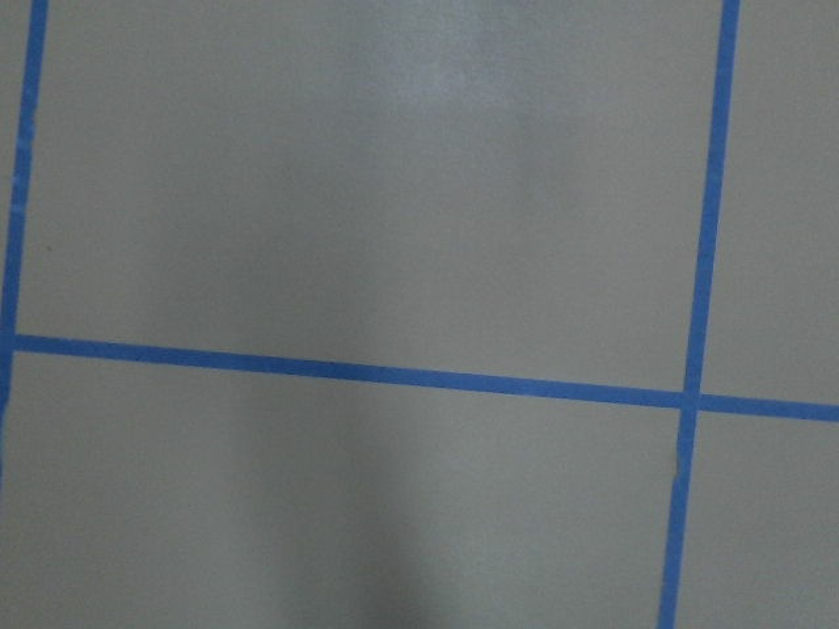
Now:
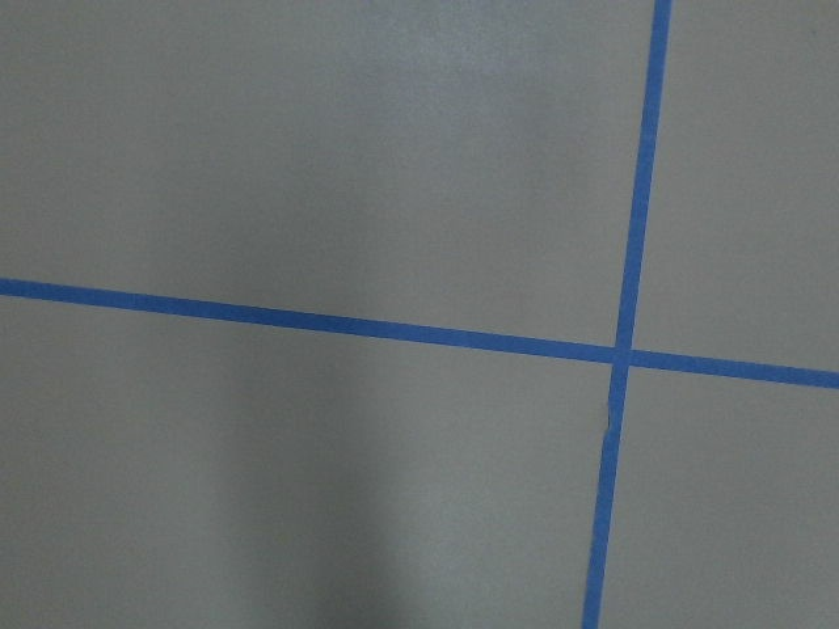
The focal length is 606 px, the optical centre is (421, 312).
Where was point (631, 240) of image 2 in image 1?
[698, 283]
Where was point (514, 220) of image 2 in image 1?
[579, 266]
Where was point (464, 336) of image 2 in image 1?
[530, 383]
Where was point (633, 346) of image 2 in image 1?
[703, 391]
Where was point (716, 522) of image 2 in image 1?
[787, 565]
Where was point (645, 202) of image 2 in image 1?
[712, 244]
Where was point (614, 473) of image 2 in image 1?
[683, 519]
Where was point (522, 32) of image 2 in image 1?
[584, 74]
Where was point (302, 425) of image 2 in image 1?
[368, 475]
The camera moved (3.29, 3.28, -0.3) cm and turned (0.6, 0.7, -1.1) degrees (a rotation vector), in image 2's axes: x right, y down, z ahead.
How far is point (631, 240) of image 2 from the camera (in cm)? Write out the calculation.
In image 1: (698, 283)
Lens distortion: small
Corrected for the turn = (698, 283) rotated by (-0.6, -0.7, 1.1) degrees = (689, 295)
Parallax in x = 689 − 631 = 58 px
Pixels from centre = 689 − 421 = 268 px
Depth = (focal length × move right − pixels from centre × move ahead) ÷ parallax = (606 × 3.29 − 268 × (-0.3)) ÷ 58 = (1993.74 − (-80.4)) ÷ 58 = 2074.14 ÷ 58 = 35.8 cm
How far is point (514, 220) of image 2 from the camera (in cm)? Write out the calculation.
In image 1: (579, 266)
Lens distortion: small
Corrected for the turn = (579, 266) rotated by (-0.6, -0.7, 1.1) degrees = (572, 275)
Parallax in x = 572 − 514 = 58 px
Pixels from centre = 572 − 421 = 151 px
Depth = (focal length × move right − pixels from centre × move ahead) ÷ parallax = (606 × 3.29 − 151 × (-0.3)) ÷ 58 = (1993.74 − (-45.3)) ÷ 58 = 2039.04 ÷ 58 = 35.2 cm
